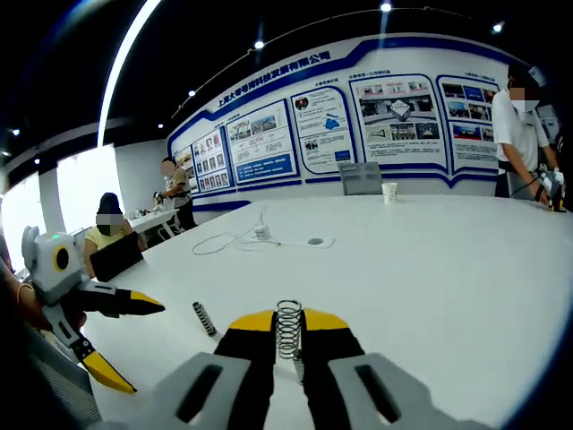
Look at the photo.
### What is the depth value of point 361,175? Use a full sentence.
In this image, the depth of point 361,175 is roughly 175 centimetres.

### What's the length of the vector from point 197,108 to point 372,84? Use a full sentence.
distance from point 197,108 to point 372,84 is roughly 318 centimetres

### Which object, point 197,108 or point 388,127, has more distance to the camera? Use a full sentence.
In terms of distance to the camera, between point 197,108 and point 388,127 the larger belongs to point 197,108.

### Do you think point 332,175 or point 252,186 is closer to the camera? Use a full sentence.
Depth-wise, of point 332,175 and point 252,186, the nearer is point 332,175.

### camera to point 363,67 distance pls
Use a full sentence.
Along the camera's viewing axis, point 363,67 is 146 centimetres out.

